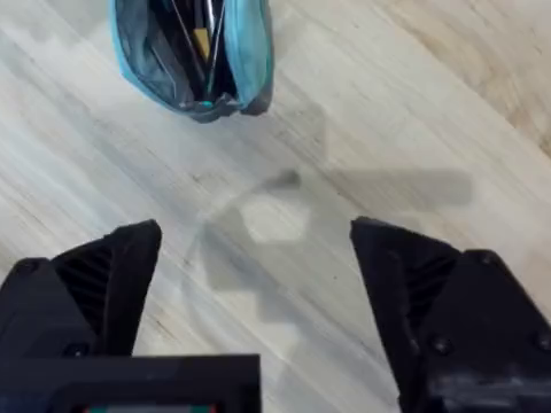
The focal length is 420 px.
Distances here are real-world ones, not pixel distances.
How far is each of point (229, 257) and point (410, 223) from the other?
160 millimetres

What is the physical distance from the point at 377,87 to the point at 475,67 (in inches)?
3.16

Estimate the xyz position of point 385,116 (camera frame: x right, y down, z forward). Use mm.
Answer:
(92, -76, 358)

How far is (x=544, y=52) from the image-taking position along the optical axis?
0.35m

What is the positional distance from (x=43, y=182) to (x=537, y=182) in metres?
0.43

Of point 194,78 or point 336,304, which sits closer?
point 194,78

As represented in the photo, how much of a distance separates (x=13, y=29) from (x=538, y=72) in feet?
1.48

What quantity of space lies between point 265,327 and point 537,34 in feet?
1.09

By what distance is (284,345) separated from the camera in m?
0.38

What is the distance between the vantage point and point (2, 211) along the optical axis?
378 millimetres

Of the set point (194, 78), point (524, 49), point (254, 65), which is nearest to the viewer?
point (254, 65)

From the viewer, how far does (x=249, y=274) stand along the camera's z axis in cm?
37.6

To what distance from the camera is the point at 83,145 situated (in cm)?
37.0

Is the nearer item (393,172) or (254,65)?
(254,65)

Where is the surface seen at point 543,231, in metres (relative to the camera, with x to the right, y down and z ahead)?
(0.223, 0.021, 0.363)

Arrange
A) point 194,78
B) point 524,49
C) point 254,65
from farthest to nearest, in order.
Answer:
point 524,49 → point 194,78 → point 254,65

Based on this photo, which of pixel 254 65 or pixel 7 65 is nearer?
pixel 254 65

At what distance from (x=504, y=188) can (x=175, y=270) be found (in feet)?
0.96

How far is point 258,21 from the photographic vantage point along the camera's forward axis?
0.30 m

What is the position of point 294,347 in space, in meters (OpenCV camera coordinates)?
(0.017, 0.126, 0.381)

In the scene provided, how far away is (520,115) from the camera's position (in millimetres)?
355

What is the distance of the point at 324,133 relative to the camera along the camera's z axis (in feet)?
1.19

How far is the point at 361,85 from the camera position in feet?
1.17
